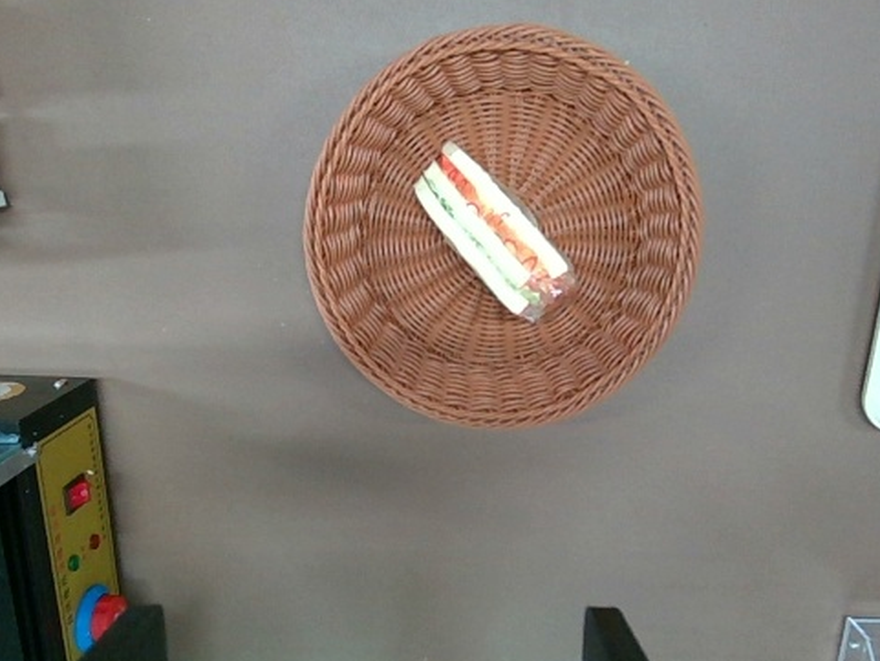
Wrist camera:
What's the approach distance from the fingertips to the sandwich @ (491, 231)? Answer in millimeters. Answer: 343 millimetres along the approach axis.
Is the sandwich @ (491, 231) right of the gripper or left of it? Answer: Should be right.
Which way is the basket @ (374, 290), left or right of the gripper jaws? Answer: Left for the basket @ (374, 290).
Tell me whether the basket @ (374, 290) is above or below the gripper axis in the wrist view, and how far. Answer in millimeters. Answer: Approximately 63 millimetres up.
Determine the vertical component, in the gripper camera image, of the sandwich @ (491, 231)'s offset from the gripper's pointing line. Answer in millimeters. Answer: I'd say 105 millimetres up.
